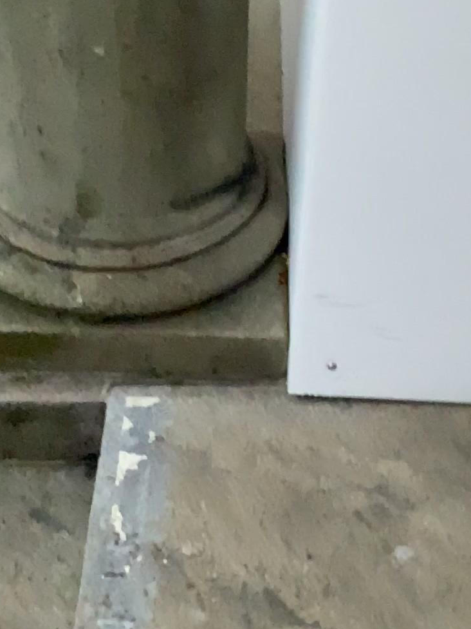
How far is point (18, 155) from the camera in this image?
1507 mm

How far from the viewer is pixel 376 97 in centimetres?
124

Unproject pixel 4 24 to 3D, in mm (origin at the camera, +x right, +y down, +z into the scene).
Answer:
(-306, -383, 1348)

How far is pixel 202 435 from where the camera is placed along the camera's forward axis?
5.11ft

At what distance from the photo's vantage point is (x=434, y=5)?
115 cm

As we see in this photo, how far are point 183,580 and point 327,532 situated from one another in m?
0.21

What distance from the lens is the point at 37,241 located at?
5.10 feet

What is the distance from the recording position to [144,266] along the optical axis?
1563 mm

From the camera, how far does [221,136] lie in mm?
1569

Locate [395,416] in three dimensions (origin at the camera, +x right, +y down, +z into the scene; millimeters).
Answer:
(250, 159, 1594)

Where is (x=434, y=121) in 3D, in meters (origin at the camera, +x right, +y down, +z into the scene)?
(0.25, -0.24, 1.26)

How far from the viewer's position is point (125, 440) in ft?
5.08

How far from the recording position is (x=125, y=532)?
145cm
